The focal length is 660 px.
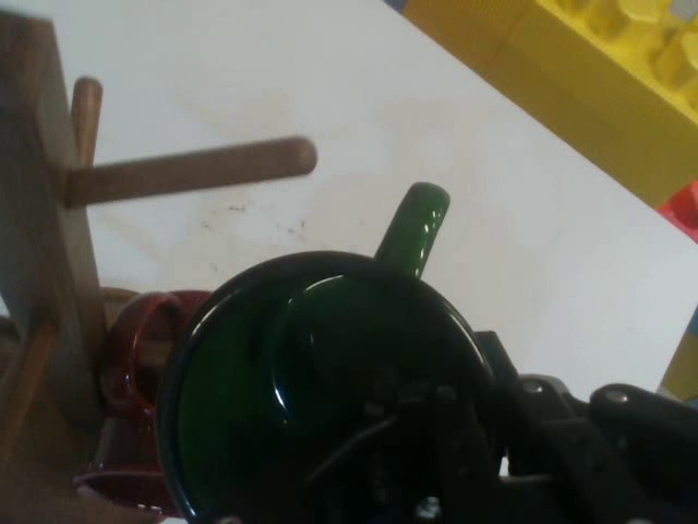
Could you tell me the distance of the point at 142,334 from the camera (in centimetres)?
26.4

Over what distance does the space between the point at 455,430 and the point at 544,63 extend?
772 mm

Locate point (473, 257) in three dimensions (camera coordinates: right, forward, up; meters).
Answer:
(0.092, 0.490, 0.003)

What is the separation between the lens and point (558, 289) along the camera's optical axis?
49.7 centimetres

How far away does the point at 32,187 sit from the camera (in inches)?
5.93

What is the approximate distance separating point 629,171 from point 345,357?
749mm

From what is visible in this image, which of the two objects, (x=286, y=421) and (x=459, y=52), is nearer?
(x=286, y=421)

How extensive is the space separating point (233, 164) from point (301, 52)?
15.81 inches

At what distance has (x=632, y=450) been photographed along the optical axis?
133 millimetres

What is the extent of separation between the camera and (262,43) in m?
0.520

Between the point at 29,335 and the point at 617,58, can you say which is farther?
the point at 617,58

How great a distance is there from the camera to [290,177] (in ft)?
0.496

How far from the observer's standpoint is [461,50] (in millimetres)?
862

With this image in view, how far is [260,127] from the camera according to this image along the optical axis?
0.489 meters

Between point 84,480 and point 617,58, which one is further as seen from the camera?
point 617,58

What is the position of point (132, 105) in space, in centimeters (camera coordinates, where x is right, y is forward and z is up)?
(-15.4, 47.0, 11.0)

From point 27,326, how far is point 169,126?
28.8 cm

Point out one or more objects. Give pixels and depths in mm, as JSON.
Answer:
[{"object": "wooden mug rack", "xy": [38, 218], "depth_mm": 161}]
